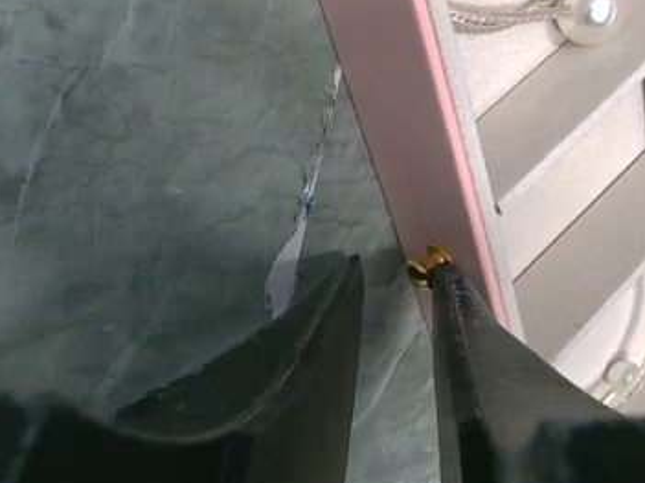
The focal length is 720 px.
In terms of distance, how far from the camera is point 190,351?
14.1cm

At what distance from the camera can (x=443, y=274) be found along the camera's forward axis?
13.3cm

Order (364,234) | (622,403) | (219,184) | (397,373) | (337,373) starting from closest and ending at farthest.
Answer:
(337,373)
(219,184)
(364,234)
(397,373)
(622,403)

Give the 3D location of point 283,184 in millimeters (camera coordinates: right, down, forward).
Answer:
(-7, -11, 141)

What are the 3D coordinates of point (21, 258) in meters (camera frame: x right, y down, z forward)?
(-0.046, 0.002, 0.118)

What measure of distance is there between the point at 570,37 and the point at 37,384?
13.3cm

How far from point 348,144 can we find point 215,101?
0.031 meters

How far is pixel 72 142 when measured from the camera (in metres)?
0.116

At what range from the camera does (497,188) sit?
13.9 cm

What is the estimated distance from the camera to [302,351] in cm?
9.8

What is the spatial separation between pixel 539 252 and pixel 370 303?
5.2 centimetres

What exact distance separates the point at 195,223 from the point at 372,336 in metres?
0.055

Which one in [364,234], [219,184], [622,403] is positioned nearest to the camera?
[219,184]

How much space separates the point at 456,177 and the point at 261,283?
0.045m

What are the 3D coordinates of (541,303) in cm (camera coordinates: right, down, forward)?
(5.4, 1.6, 17.5)

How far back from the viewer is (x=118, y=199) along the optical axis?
0.405 ft

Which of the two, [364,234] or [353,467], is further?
[353,467]

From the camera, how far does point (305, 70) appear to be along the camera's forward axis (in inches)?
5.32

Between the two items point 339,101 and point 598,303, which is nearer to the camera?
point 339,101

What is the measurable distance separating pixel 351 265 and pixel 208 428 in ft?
0.244

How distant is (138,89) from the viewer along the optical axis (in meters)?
0.119

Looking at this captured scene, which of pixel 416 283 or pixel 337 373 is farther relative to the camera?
pixel 416 283

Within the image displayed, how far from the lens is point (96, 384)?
133mm
